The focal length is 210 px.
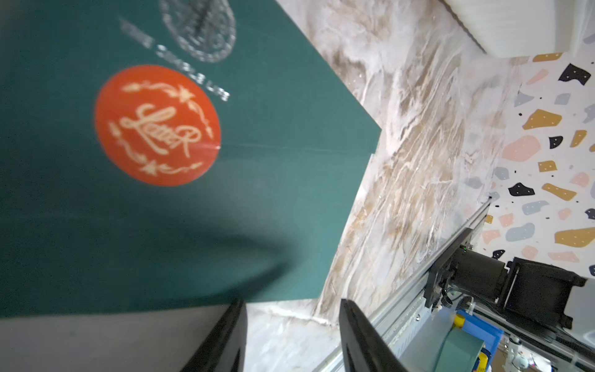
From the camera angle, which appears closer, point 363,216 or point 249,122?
point 249,122

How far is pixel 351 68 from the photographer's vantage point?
10.7cm

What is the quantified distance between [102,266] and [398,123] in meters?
0.172

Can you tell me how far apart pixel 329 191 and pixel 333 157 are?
0.059ft

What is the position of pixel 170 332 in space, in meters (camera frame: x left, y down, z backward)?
(0.046, 0.049, -0.078)

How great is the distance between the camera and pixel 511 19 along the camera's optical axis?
0.154m

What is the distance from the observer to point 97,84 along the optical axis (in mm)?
52

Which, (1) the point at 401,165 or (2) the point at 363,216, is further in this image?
(1) the point at 401,165

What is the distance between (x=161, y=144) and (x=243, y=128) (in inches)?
1.06

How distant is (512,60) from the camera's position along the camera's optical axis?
32.7 cm

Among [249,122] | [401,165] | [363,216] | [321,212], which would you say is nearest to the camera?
[249,122]

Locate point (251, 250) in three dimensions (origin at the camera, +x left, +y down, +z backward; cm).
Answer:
(1.9, 2.5, -9.3)

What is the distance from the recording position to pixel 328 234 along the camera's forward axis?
0.414ft

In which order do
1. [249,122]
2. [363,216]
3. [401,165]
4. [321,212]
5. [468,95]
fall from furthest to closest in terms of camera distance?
[468,95]
[401,165]
[363,216]
[321,212]
[249,122]

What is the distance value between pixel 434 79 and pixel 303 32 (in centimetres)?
14.0

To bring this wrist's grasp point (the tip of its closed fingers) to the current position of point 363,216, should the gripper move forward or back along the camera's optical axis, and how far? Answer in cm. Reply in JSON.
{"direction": "forward", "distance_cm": 5.3}

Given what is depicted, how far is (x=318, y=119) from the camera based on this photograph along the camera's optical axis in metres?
0.100

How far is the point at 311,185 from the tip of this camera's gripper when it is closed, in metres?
0.056

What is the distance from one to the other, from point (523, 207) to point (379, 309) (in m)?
0.552

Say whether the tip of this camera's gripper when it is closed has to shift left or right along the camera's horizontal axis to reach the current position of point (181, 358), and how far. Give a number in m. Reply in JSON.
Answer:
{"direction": "left", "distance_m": 0.045}

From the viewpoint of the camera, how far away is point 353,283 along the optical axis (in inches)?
6.40

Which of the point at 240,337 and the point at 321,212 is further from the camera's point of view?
the point at 321,212

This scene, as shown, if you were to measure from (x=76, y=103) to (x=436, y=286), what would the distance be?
1.291 ft

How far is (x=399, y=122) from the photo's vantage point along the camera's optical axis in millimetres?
152

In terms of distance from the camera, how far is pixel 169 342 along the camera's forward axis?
78 millimetres

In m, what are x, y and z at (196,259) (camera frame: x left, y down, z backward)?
(0.036, 0.023, -0.078)

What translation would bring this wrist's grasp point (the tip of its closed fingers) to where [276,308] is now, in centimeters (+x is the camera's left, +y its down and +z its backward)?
(1.0, 0.8, -1.6)
